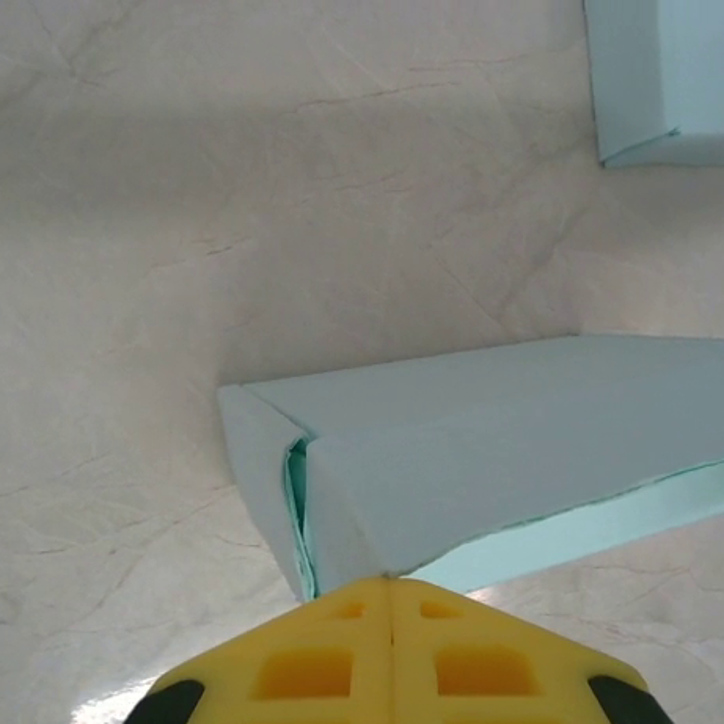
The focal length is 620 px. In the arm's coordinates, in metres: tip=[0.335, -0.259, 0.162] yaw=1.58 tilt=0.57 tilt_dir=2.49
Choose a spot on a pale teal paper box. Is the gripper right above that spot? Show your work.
Pale teal paper box: pixel (465, 471)
Going straight down, the gripper lands at: (335, 554)
Offset right in the picture ≈ 0.021 m
Offset up in the picture ≈ 0.017 m
Picture right, in the arm's axes = (cos(yaw), sin(yaw)) = (cos(1.58), sin(1.58)) = (-0.009, 1.000)
Picture up, in the arm's axes = (-sin(yaw), cos(yaw)) = (-1.000, -0.009)
Move = offset right × picture right + offset up × picture up = 0.021 × (-0.009, 1.000) + 0.017 × (-1.000, -0.009) = (-0.017, 0.021) m
Goal = tip + move = (0.335, -0.259) + (-0.017, 0.021) = (0.318, -0.238) m
Distance to move = √((-0.017)² + 0.021²) = 0.027 m
Lined up (within 0.02 m)? 0.027 ≥ 0.02, so no
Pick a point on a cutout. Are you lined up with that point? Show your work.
Cutout: pixel (297, 674)
Going straight down, the gripper lands at: (335, 554)
Offset right in the picture ≈ -0.018 m
Offset up in the picture ≈ 0.000 m
Picture right, in the arm's axes = (cos(yaw), sin(yaw)) = (cos(1.58), sin(1.58)) = (-0.009, 1.000)
Picture up, in the arm's axes = (-sin(yaw), cos(yaw)) = (-1.000, -0.009)
Move = offset right × picture right + offset up × picture up = -0.018 × (-0.009, 1.000) + 0.000 × (-1.000, -0.009) = (0.000, -0.018) m
Goal = tip + move = (0.335, -0.259) + (0.000, -0.018) = (0.335, -0.277) m
Distance to move = √(0.000² + (-0.018)²) = 0.018 m
Lined up (within 0.02 m)? 0.018 < 0.02, so yes
